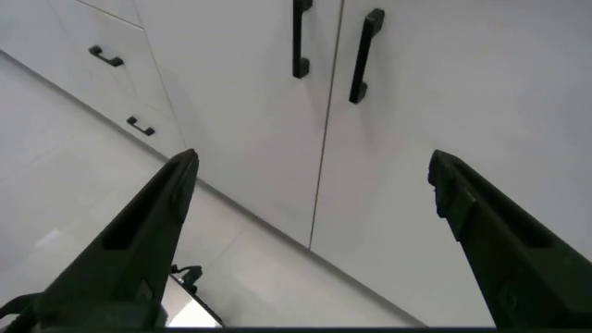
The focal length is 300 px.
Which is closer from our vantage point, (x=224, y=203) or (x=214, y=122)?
(x=214, y=122)

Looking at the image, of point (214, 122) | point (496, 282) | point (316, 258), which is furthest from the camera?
point (316, 258)

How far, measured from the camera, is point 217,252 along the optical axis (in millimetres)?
835

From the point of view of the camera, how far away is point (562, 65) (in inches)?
8.30

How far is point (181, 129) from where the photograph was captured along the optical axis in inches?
29.59

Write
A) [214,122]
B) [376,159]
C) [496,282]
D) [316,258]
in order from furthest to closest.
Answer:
[316,258]
[214,122]
[376,159]
[496,282]

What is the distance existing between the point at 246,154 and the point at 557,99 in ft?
1.647

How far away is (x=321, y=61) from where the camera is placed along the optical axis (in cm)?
35.3

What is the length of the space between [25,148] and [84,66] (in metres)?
0.497

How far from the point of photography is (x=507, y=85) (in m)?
0.241

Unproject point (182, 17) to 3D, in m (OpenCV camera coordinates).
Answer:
(-0.175, -0.237, 0.474)

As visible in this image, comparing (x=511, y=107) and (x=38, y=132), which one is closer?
(x=511, y=107)

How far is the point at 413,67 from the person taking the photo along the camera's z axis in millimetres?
283

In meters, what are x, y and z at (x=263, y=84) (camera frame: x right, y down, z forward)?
(-0.045, -0.123, 0.452)

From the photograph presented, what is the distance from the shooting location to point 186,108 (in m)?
0.666

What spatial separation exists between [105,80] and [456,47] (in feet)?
2.899

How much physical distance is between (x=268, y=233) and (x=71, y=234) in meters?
0.589

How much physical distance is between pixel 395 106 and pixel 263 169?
1.171 ft

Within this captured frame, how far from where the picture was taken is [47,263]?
83.6 cm

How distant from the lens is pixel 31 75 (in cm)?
133.0

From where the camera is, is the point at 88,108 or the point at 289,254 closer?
the point at 289,254

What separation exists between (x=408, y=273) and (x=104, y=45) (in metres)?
0.821

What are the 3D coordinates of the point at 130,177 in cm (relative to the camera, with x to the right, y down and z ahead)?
(-53.9, 3.7, 99.4)
